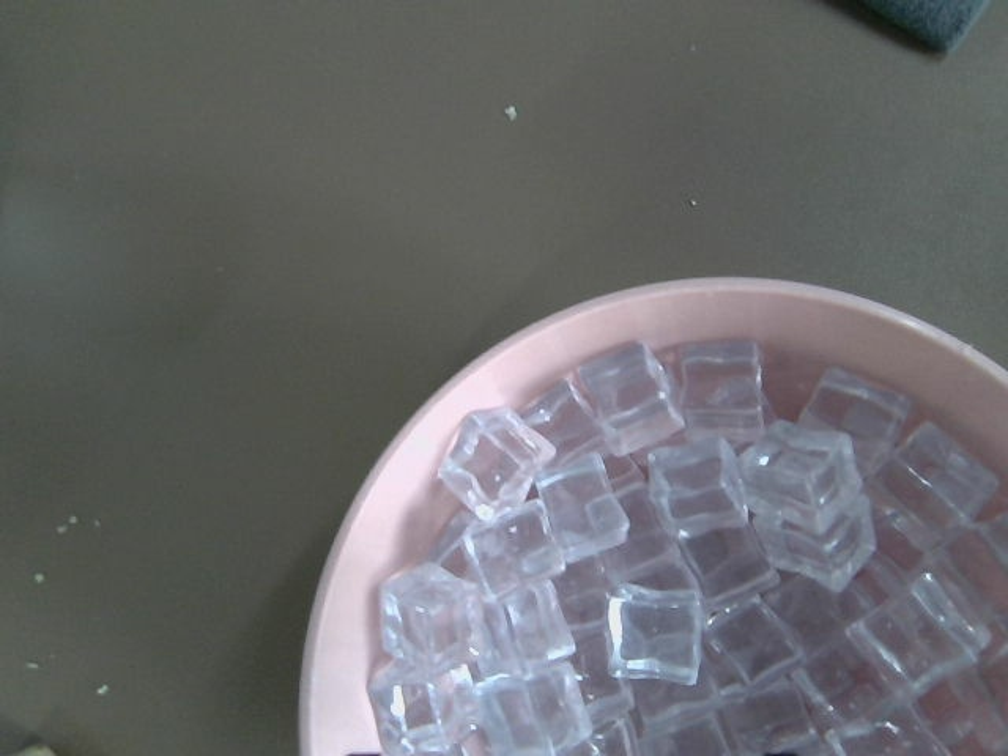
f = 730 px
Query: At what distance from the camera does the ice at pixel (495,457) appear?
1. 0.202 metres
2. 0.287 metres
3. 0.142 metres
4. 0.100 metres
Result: 1
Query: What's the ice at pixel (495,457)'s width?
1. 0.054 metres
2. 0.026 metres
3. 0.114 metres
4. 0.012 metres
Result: 2
